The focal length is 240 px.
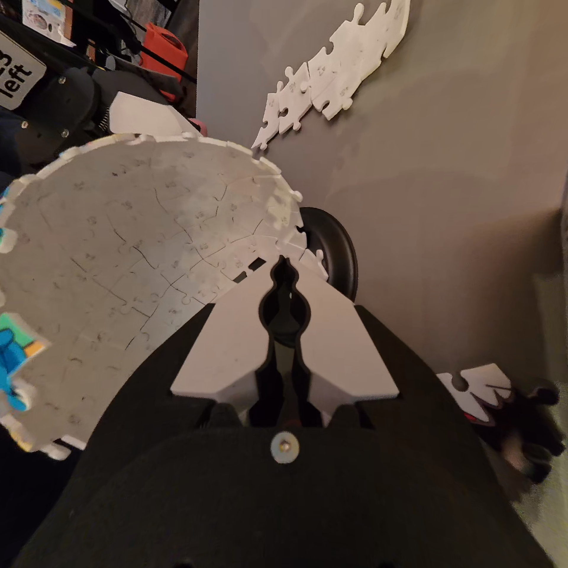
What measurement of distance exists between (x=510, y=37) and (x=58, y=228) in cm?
18.3

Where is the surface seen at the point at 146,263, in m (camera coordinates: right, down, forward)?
(-0.078, -0.012, 0.135)

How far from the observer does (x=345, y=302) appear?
0.097m

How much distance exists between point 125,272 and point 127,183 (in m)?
0.046

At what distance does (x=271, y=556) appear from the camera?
3.7 cm

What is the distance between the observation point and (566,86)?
0.253ft

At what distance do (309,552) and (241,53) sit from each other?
1.016 ft

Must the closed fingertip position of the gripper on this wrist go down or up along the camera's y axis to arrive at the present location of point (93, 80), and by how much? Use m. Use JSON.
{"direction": "up", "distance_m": 0.116}

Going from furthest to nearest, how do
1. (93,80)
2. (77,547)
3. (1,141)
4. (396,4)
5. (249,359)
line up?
(1,141), (93,80), (396,4), (249,359), (77,547)

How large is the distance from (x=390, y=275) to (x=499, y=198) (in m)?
0.047

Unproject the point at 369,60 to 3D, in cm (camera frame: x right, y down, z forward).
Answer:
(4.4, -11.3, 12.1)

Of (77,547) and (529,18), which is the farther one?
(529,18)

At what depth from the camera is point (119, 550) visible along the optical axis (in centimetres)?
3.7

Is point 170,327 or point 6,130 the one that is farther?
point 6,130

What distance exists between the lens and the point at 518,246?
8.4 cm

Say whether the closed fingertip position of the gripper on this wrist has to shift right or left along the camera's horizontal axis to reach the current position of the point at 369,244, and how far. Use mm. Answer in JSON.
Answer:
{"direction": "right", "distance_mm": 43}

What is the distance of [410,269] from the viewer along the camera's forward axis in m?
0.108

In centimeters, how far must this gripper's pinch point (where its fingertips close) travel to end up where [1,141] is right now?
36.0

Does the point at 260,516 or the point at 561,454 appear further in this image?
the point at 561,454

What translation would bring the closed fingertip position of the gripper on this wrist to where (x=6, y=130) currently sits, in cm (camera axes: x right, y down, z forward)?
(-31.2, -15.8, 11.6)

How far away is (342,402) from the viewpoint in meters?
0.064

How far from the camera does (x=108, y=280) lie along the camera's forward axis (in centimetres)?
11.8

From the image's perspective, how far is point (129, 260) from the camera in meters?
0.126

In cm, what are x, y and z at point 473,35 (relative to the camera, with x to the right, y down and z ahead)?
(7.6, -9.9, 9.5)

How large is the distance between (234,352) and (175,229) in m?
0.096

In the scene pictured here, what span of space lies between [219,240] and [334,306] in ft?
0.311

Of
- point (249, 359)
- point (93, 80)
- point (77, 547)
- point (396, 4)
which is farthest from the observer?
point (93, 80)
